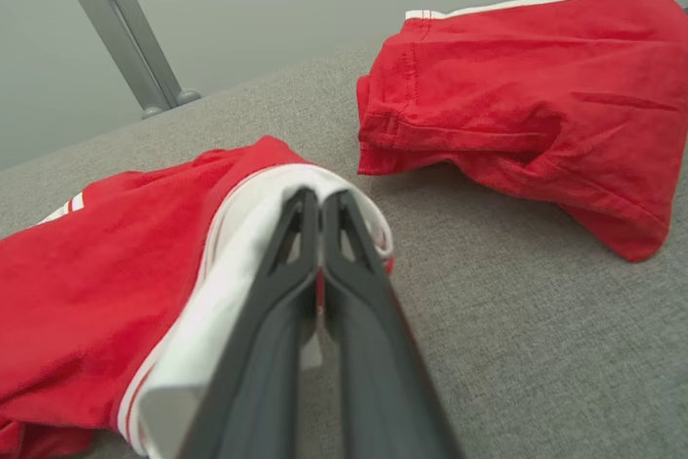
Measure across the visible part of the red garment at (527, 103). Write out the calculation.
Actual size ≈ 14.1 cm
Opposite edges: (370, 73), (686, 135)
Size in pixels = √((686 − 370)² + (135 − 73)²) = 322 px
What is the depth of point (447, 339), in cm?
18.8
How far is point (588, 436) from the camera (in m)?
0.154
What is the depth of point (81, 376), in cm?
18.0
